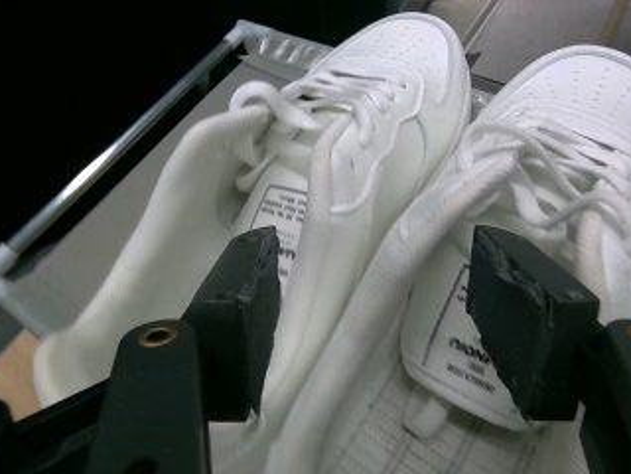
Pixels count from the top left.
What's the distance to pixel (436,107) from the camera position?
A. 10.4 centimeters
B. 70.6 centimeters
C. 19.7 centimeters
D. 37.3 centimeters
C. 19.7 centimeters
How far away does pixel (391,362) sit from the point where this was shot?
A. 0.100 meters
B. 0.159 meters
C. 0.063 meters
B. 0.159 meters
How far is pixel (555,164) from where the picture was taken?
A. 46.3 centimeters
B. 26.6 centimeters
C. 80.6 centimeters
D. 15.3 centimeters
D. 15.3 centimeters
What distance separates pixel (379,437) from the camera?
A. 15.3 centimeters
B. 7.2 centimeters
A. 15.3 centimeters
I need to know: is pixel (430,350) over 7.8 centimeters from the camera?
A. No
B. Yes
B. Yes
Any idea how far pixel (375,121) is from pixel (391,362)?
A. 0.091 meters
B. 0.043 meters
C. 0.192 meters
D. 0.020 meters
A. 0.091 meters
